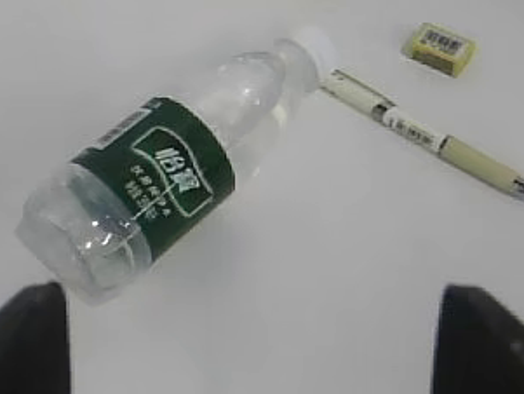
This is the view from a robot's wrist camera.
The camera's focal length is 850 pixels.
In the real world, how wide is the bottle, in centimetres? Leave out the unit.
5.5

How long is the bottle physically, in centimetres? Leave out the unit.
17.5

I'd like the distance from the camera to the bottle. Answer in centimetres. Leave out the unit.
36.2

